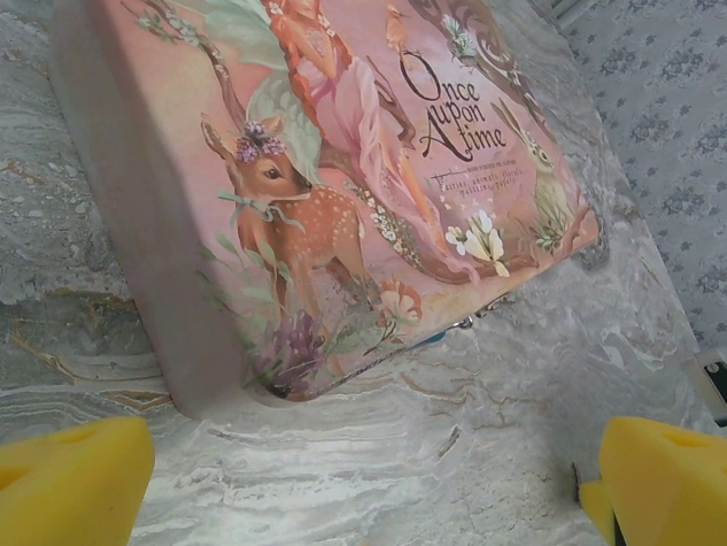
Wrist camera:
> What is the depth value of pixel (686,75)? Measure in inches. Digits only.
23.7
> What's the depth to pixel (543,429)? Measure in inches. Digits only.
12.4
> Pixel (697,48) or pixel (213,290), which one's closer?
pixel (213,290)
> Can you see whether pixel (546,190) or pixel (244,435) is farther from the camera?
pixel (546,190)
